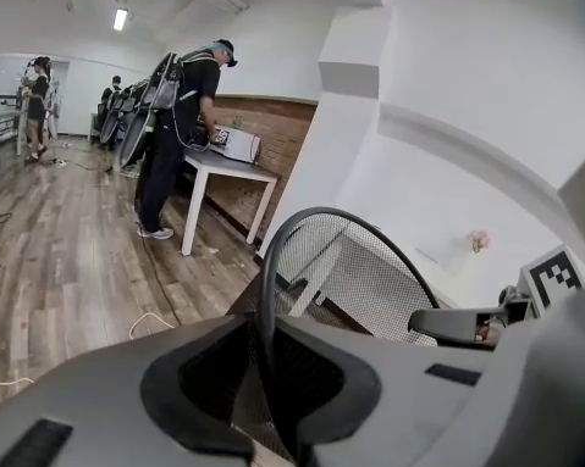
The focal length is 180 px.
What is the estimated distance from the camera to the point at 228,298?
113.8 cm

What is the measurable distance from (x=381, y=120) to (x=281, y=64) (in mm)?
1075

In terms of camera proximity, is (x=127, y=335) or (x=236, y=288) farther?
(x=236, y=288)

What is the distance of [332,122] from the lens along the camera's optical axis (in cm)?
112.7

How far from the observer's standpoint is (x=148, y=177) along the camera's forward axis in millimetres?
1039

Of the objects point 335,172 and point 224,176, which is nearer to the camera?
point 335,172

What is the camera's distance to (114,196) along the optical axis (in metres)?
1.39

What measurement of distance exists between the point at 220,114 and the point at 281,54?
3.700 ft

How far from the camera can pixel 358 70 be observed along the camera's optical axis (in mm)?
853

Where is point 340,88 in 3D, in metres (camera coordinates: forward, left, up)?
(1.033, -0.358, 0.954)

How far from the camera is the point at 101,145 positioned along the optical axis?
2553mm

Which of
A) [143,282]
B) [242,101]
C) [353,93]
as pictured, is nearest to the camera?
[143,282]

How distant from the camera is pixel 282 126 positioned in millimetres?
1562

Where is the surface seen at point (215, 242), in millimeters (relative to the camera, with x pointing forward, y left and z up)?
(1622, 714, -88)

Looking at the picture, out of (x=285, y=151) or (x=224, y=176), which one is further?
(x=224, y=176)

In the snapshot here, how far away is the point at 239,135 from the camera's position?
1.38 metres

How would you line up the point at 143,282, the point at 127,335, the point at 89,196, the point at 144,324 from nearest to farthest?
1. the point at 127,335
2. the point at 144,324
3. the point at 143,282
4. the point at 89,196

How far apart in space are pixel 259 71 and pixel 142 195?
5.420 feet

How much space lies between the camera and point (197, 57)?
838 mm

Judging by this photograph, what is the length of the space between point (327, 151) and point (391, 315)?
47.37 inches

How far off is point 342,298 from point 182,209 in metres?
1.88

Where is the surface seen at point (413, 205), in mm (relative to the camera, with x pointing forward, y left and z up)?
(1094, -767, 163)

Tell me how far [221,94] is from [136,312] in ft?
7.88
